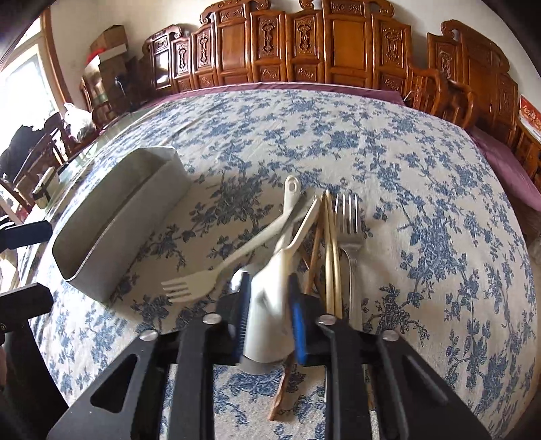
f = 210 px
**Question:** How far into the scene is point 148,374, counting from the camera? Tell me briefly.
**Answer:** Roughly 1.8 inches from the viewpoint.

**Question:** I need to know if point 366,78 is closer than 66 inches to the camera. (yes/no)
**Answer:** yes

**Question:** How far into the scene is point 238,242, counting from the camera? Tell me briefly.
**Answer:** Estimated at 7.8 inches.

